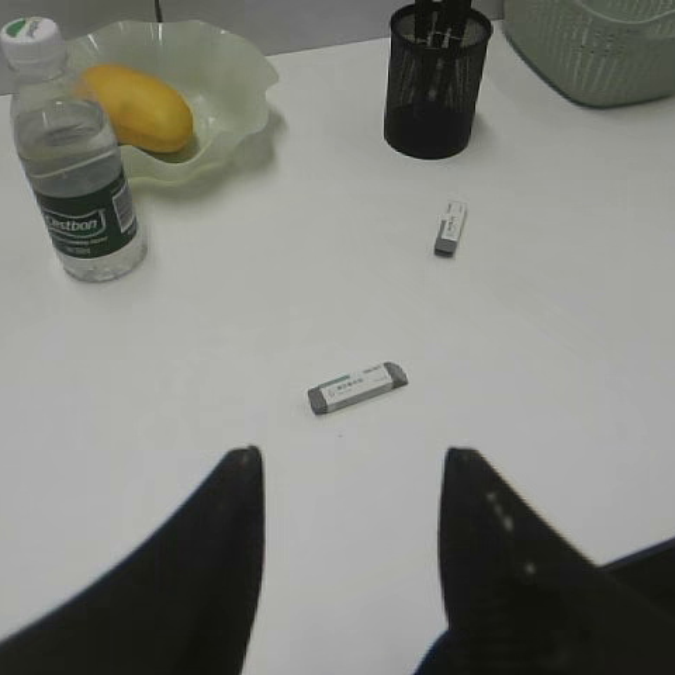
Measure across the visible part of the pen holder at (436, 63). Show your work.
Physical size ≈ 7.7 cm
Edges: (388, 72), (476, 90)
Size in the image = sqrt((476 - 388)^2 + (90 - 72)^2) = 90 px
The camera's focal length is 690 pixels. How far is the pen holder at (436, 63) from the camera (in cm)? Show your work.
Distance = focal length * physical size / size in the image = 690 * 7.7 / 90 = 59.0 cm
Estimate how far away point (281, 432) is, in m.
0.42
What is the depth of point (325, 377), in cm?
45.1
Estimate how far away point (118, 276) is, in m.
0.50
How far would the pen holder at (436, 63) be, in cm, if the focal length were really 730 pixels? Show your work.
Distance = focal length * physical size / size in the image = 730 * 7.7 / 90 = 62.5 cm
